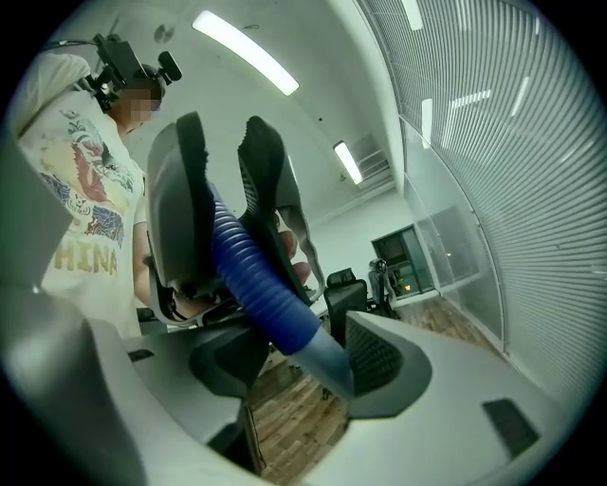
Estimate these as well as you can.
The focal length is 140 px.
Distance of pixel (340, 116) from the lens? Tell me briefly. -> Roughly 2.14 m.
Of the two, pixel (278, 368) and pixel (303, 185), which one is farther back? Answer in a sentence. -> Pixel (303, 185) is more distant.
Where along the depth axis is pixel (391, 196), counting from the camera? Tell me briefly. -> Close to 3.38 m.
what is distance of pixel (426, 239) to the camera
Answer in a sentence. -> It's roughly 2.51 m from the lens.
Report the point-to-point distance between pixel (391, 196) and pixel (426, 239). Answer in a sentence. -> I get 1.47 m.
Tell me the distance from the viewpoint to pixel (292, 123). Answer in a sentence. -> I'd estimate 2.11 m.
Find the distance between pixel (429, 236) and the camera. Tell me briefly. -> Maybe 2.26 m.
